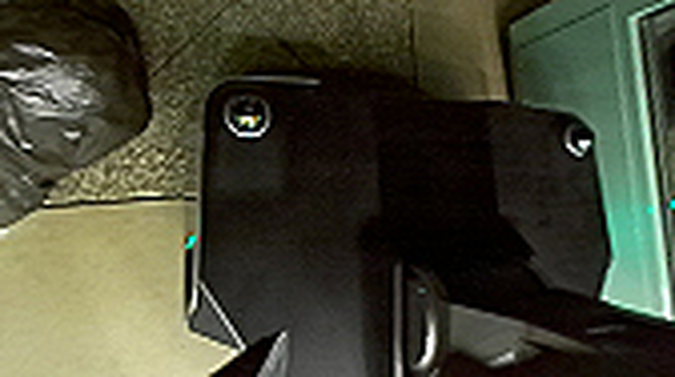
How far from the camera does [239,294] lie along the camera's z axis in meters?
0.415

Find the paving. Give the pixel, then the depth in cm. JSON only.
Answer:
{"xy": [347, 46], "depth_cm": 79.9}

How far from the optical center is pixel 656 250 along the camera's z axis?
634 millimetres

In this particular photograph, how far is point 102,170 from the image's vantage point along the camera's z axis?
0.627m

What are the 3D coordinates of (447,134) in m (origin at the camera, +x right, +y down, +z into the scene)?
(0.164, -0.081, 0.543)

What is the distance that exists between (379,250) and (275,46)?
0.500 m

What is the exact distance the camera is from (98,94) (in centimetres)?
48.1

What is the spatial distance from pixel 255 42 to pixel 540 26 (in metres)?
0.619

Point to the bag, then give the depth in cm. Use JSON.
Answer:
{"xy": [70, 86], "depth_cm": 45.3}

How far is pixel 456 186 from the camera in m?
0.528

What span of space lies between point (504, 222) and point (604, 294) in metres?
0.333

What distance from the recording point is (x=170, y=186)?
65.5 centimetres

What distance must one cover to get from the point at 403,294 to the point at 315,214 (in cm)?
14.1

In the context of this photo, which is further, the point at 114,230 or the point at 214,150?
the point at 114,230

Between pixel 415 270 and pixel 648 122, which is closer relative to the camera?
pixel 415 270

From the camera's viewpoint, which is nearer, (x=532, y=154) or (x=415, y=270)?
(x=415, y=270)

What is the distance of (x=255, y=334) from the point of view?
1.343 ft

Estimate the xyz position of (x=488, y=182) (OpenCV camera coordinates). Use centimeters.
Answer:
(22.6, -0.9, 54.7)

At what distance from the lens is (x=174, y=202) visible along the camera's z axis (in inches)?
25.98
